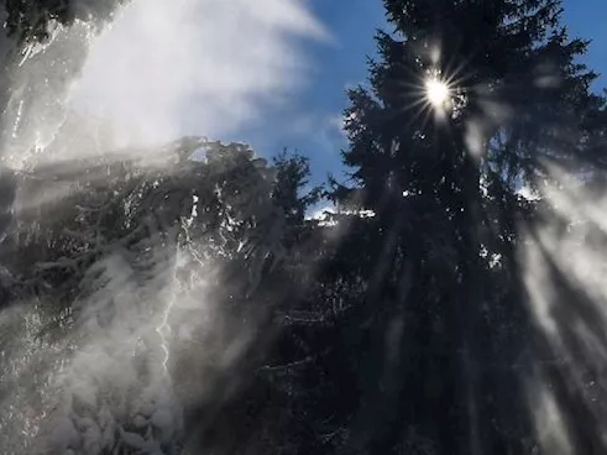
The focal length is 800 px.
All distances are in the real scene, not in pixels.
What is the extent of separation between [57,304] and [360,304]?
540 centimetres

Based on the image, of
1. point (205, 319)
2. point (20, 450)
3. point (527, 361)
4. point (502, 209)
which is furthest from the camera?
point (502, 209)

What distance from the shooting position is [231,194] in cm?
652

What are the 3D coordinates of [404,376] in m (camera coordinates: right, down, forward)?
(1.30, 1.90, 10.05)

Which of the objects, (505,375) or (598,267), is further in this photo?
(598,267)

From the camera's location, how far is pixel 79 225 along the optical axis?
6.20m

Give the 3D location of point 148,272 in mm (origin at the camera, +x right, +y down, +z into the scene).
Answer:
(-1011, 320, 5924)

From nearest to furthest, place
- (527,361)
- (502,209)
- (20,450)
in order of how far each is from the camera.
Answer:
(20,450)
(527,361)
(502,209)

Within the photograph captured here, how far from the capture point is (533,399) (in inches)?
381

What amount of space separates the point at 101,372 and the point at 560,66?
10820 millimetres

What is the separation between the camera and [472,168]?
1207cm

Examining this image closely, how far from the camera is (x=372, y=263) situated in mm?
11233

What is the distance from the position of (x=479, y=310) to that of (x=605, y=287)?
3.17 m

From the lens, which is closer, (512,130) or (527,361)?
(527,361)

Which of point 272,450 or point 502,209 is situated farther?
point 502,209

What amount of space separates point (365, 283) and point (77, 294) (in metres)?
5.71

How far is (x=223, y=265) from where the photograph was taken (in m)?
7.34

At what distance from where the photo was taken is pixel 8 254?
626 centimetres

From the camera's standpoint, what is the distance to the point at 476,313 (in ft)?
34.5

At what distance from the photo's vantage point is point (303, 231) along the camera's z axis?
11.2 meters

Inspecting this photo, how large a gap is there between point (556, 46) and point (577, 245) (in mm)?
4018

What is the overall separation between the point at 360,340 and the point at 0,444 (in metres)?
5.24

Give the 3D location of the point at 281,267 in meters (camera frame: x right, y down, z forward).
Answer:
(-0.20, 0.48, 9.62)
